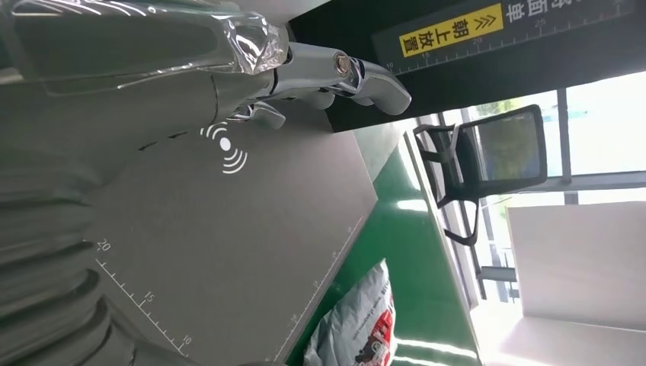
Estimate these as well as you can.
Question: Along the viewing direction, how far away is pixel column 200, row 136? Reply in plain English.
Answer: Maybe 26.2 cm.

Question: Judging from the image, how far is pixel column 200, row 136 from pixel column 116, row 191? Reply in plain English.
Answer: Best guess: 7.8 cm.

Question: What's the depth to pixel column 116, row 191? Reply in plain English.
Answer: It's 20.5 cm away.

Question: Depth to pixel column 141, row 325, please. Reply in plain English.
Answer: Roughly 20.6 cm from the viewpoint.

